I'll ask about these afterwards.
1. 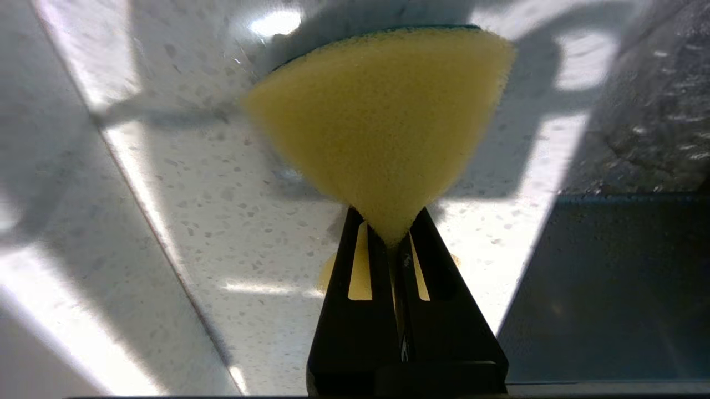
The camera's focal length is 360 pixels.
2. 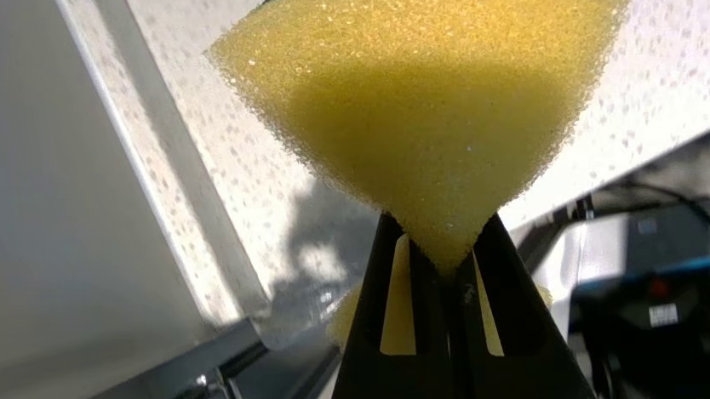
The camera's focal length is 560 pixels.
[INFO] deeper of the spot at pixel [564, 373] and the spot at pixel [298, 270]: The spot at pixel [298, 270].
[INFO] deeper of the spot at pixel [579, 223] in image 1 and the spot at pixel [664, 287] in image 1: The spot at pixel [579, 223] in image 1.
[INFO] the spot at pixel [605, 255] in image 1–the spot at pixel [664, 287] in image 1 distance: 4.9 cm.
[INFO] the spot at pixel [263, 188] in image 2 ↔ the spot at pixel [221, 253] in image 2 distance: 5.0 cm.
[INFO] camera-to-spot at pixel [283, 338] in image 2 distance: 30.1 cm.
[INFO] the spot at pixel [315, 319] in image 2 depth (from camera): 30.4 cm.
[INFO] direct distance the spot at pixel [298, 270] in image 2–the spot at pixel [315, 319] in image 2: 2.9 cm.
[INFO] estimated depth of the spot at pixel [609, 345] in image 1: 28.1 cm.
